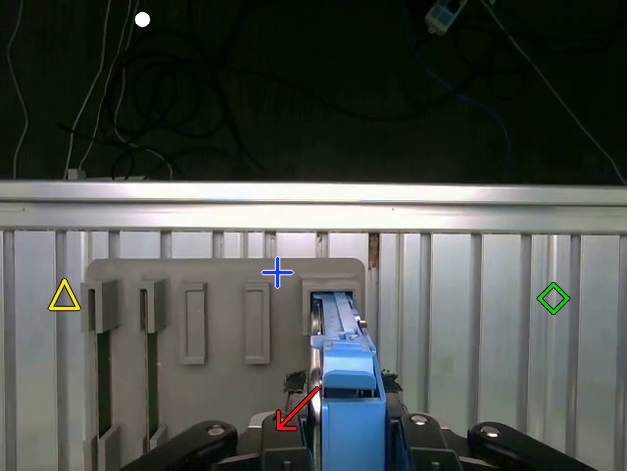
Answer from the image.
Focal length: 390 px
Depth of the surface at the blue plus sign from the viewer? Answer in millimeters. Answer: 289
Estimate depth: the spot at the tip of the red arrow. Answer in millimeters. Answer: 104
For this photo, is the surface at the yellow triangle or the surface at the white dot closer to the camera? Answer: surface at the yellow triangle
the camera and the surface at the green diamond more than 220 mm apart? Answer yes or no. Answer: Yes
